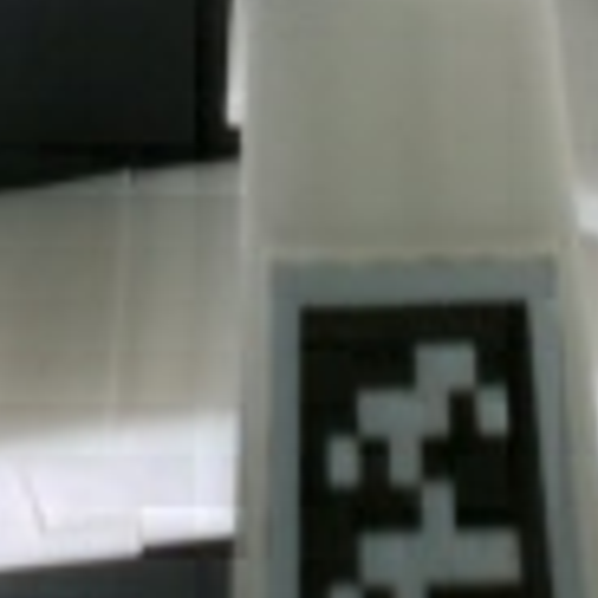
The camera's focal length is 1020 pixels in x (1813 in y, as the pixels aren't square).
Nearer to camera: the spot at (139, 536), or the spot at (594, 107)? The spot at (594, 107) is closest.
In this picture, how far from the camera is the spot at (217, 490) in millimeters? The depth is 171 mm.
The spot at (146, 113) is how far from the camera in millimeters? Approximately 174 mm.
